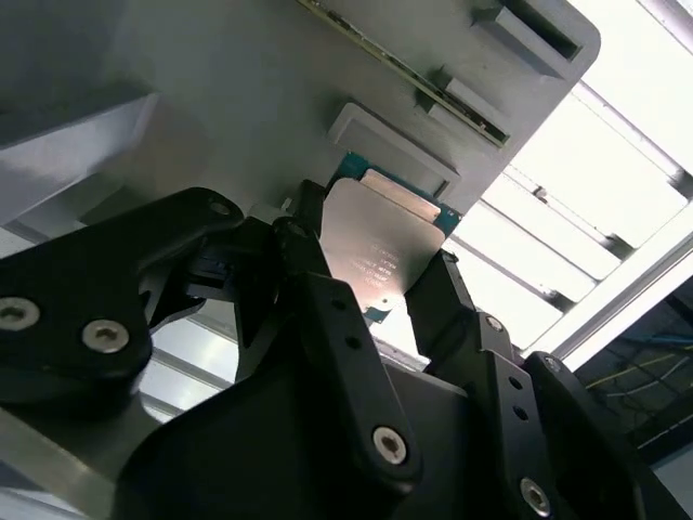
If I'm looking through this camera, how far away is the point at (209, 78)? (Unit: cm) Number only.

17.2

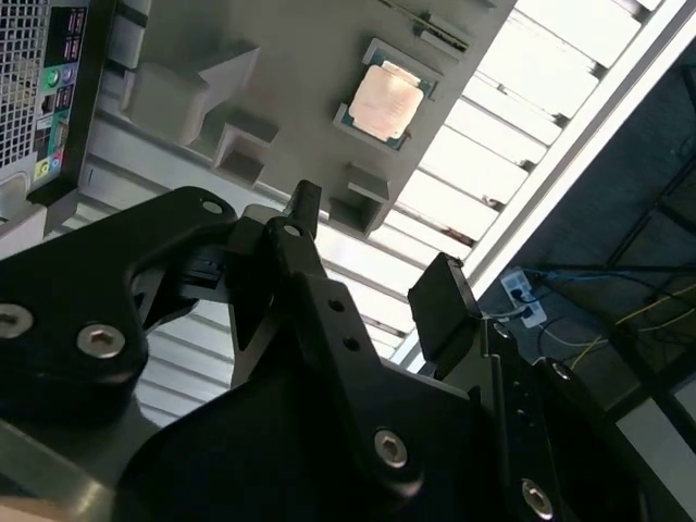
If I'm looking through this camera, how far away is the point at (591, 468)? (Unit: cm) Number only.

9.1

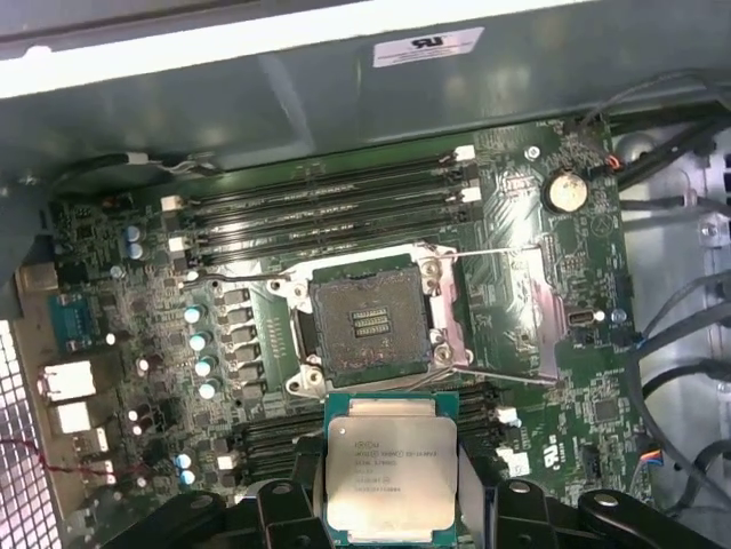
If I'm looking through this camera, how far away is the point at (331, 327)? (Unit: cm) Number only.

24.5

